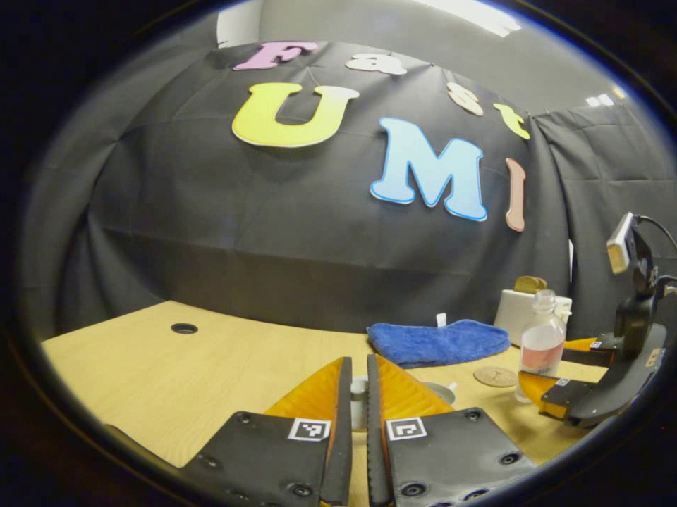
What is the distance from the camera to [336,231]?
537 mm

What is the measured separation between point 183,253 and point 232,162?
0.949 ft

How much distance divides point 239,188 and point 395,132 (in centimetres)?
47.8

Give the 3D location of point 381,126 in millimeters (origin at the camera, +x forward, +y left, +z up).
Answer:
(571, -121, 438)

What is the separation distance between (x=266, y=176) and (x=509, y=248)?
2.596 ft

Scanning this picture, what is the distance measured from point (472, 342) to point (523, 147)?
39.12 inches

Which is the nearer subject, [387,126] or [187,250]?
[187,250]

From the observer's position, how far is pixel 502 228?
60.7 centimetres

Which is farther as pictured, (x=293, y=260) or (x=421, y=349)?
(x=293, y=260)

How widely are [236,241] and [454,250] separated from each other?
57.7cm

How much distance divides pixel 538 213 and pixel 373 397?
1007 mm

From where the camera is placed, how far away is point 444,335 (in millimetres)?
465

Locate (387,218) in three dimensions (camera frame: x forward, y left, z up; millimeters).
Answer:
(558, -124, 102)

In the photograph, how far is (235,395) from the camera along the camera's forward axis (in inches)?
8.08

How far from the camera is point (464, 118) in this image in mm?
625

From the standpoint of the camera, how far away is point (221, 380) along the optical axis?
23.1 centimetres

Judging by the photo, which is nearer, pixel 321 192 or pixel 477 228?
pixel 321 192

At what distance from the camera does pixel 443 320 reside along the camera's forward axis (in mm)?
568

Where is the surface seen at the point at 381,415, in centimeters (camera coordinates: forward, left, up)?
(6.6, -1.6, -7.3)

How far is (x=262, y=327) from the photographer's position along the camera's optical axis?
0.486m

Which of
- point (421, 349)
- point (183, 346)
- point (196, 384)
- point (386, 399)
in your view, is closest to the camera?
point (386, 399)

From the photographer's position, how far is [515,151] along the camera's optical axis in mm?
645

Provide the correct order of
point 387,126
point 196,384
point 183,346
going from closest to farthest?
point 196,384
point 183,346
point 387,126
